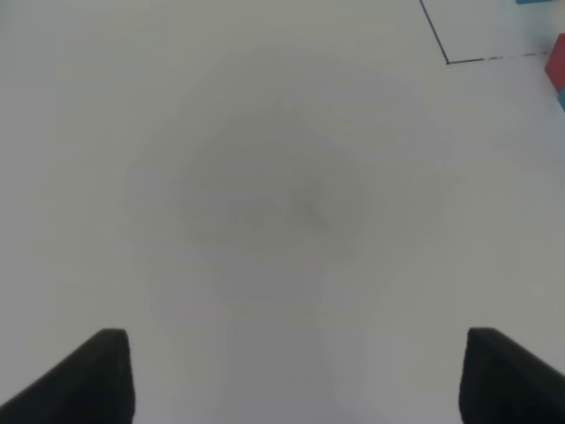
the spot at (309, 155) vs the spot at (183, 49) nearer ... The spot at (309, 155).
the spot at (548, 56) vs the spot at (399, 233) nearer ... The spot at (399, 233).
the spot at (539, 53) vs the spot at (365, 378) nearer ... The spot at (365, 378).
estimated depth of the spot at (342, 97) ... 49.8 centimeters.
